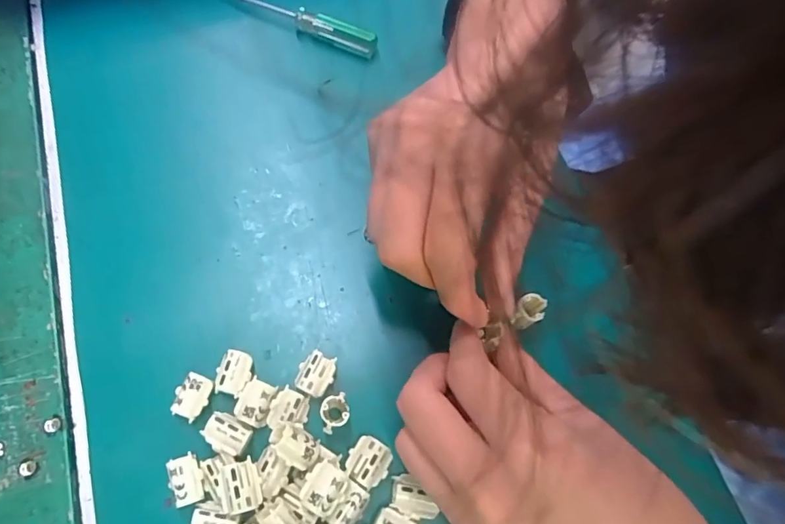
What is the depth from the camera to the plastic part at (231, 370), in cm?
25.8
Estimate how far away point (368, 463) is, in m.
0.236
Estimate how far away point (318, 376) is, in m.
0.251
